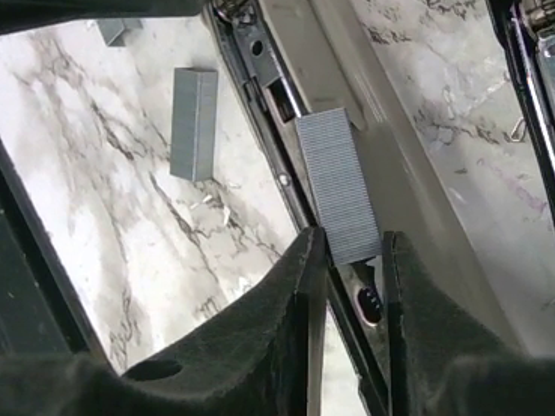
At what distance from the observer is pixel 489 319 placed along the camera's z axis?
0.532 feet

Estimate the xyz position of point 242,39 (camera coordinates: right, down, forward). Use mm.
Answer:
(-9, -44, 171)

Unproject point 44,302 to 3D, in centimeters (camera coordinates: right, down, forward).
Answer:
(-10.2, 4.1, 31.4)

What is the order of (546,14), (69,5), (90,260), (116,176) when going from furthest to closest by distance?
(90,260) > (116,176) > (69,5) > (546,14)

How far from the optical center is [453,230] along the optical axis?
0.166 m

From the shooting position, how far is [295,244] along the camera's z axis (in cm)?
13.4

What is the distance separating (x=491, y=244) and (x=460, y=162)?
0.022 metres

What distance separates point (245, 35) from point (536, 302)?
0.330 ft

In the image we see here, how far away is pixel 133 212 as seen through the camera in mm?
258

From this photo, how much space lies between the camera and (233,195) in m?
0.221

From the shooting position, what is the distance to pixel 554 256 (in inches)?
5.99

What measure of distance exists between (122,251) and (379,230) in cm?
14.3

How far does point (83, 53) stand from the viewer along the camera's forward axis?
261 mm

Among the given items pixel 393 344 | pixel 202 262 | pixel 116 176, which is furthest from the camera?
pixel 116 176

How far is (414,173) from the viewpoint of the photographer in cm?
16.6

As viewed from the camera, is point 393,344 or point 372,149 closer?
point 393,344

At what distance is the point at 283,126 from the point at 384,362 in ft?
0.205

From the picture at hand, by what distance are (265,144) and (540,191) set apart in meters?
0.071

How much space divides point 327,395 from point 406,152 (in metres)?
0.087

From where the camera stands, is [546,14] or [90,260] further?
[90,260]

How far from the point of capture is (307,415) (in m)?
0.103

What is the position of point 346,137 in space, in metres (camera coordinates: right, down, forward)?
(0.016, -0.016, 0.149)

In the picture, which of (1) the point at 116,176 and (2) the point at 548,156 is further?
(1) the point at 116,176
